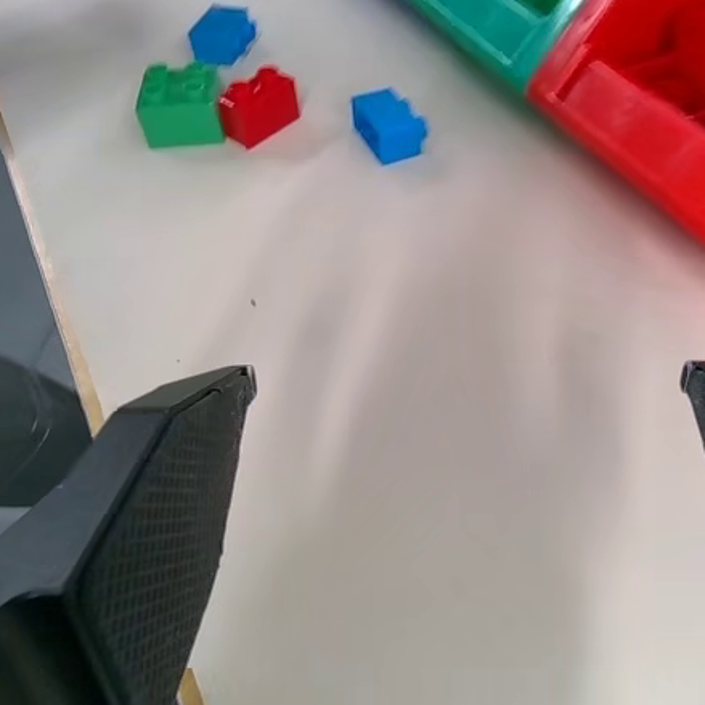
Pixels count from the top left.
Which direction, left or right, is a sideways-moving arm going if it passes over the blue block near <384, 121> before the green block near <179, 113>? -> left
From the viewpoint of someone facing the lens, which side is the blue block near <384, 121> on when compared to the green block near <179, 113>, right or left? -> left
